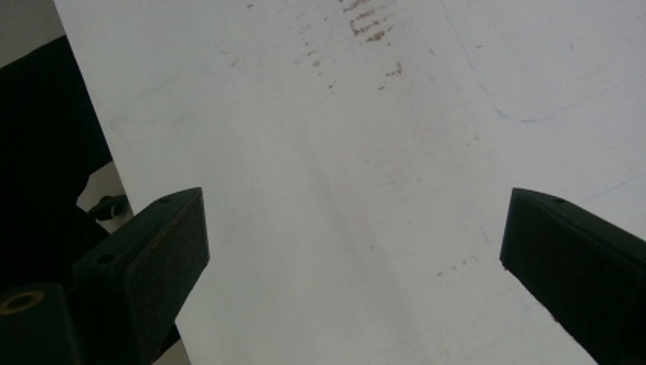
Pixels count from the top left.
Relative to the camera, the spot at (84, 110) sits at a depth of 0.466 m.
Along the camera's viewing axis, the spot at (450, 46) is 0.270 m out.
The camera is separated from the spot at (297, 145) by 0.267 m.
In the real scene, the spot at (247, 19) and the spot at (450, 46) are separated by 0.169 m, point to point.
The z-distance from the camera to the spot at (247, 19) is 0.276 m.
